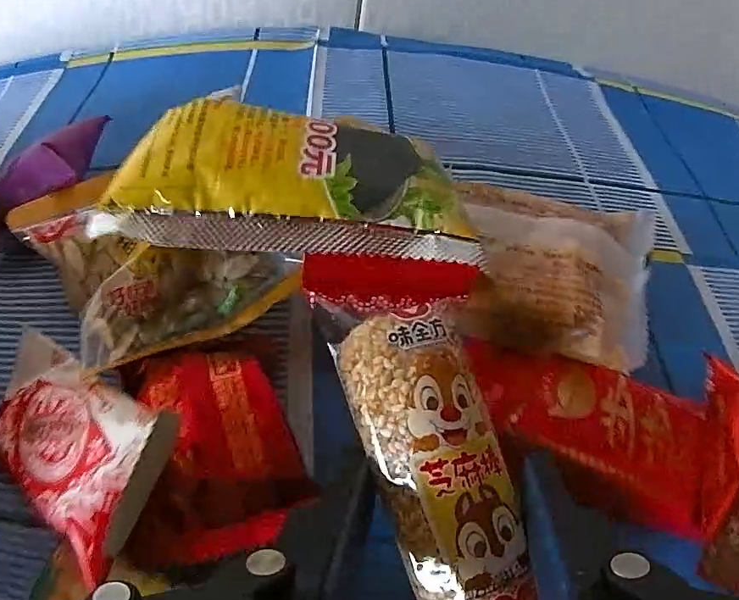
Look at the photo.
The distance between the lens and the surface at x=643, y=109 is 0.29 meters.
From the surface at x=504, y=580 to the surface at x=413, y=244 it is 0.09 meters.
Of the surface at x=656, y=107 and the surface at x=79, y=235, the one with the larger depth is the surface at x=656, y=107.
